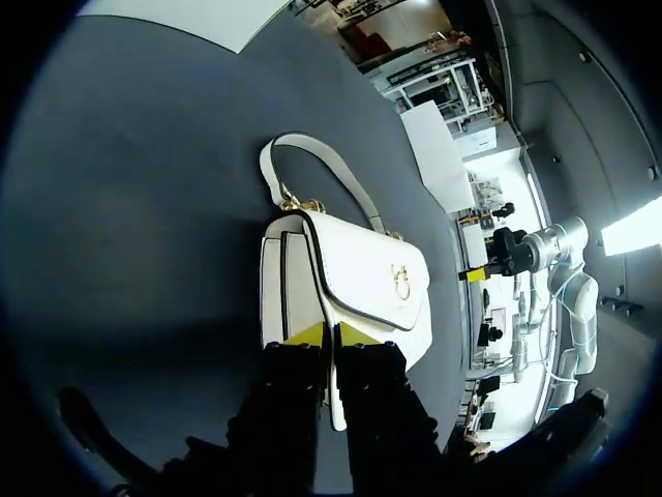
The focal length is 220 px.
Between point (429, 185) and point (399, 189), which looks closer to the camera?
point (399, 189)

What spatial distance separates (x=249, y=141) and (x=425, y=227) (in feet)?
1.574

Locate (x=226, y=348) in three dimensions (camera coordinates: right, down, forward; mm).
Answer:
(-68, 66, 119)

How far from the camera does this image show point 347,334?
10.0 centimetres

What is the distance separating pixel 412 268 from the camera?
0.191 meters

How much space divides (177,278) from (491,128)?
539.0 cm

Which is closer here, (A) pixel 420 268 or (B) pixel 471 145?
(A) pixel 420 268

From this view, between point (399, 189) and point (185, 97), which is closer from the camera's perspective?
point (185, 97)

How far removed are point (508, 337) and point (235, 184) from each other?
568.2 centimetres

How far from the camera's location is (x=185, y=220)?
117 millimetres

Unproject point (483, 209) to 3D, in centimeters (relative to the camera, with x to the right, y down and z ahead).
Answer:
(382.4, -92.7, 445.5)

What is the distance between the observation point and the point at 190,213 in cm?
12.1

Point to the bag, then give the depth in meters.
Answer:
(361,269), 0.143 meters

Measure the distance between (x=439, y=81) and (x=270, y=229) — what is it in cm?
346.9

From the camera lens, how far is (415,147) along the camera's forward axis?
0.644 metres

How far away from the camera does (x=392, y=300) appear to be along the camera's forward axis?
15.4 centimetres

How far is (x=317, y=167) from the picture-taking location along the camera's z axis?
233 millimetres

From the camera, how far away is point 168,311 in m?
0.097
